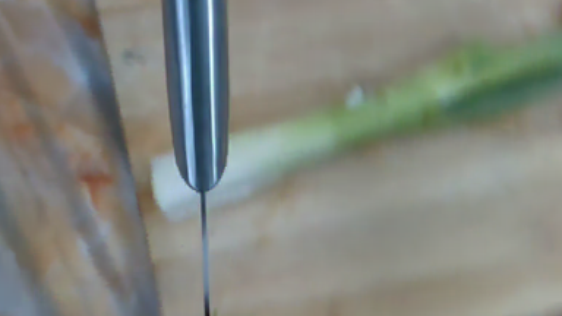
sensor-to-spot at pixel (433, 266) distance ... 39.7 cm
the spot at pixel (95, 283) observed depth ... 37.7 cm
depth of the spot at pixel (167, 119) ... 36.4 cm
the spot at pixel (139, 25) z distance from camera ... 36.1 cm
the spot at pixel (250, 214) depth value ... 37.5 cm
viewer distance to the spot at pixel (357, 120) ... 37.1 cm
